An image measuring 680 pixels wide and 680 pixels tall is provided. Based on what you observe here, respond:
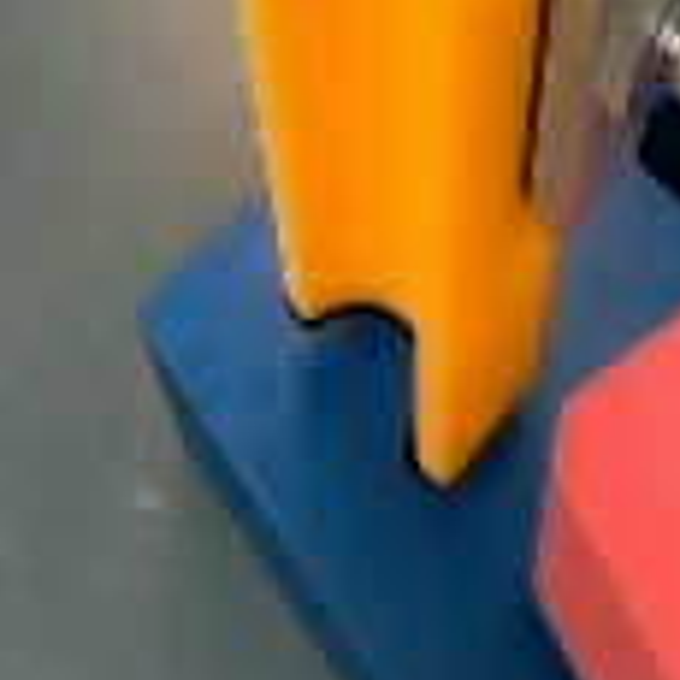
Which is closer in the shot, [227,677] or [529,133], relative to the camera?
[529,133]

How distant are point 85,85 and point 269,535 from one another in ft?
0.53

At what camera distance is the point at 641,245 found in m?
0.21

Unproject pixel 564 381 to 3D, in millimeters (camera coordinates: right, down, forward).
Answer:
(48, 7, 197)

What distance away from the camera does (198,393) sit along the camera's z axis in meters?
0.21

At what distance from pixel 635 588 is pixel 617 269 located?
0.09 metres

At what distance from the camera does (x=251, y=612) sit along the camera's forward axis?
238mm

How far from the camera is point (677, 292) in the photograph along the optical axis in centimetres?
20.3

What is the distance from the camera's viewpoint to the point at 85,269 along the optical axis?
283 millimetres

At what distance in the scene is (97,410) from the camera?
0.868 ft

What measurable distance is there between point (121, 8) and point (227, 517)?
15.3cm

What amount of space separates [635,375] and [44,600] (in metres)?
0.17

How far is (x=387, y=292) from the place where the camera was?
194 mm

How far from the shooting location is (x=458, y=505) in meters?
0.19

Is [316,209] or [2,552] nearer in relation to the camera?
[316,209]

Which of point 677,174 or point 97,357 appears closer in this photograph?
point 677,174

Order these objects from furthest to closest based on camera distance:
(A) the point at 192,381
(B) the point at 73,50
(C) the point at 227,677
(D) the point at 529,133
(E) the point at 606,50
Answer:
(B) the point at 73,50 → (C) the point at 227,677 → (A) the point at 192,381 → (D) the point at 529,133 → (E) the point at 606,50

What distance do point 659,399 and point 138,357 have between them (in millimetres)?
169

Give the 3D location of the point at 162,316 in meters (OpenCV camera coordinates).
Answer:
(-0.040, -0.004, 0.214)

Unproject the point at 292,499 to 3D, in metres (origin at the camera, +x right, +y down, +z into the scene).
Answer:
(-0.009, 0.024, 0.194)

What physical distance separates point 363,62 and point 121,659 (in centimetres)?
13.8

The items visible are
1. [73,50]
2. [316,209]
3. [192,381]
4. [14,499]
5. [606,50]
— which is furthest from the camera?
[73,50]

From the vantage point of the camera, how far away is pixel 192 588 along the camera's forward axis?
0.794 feet
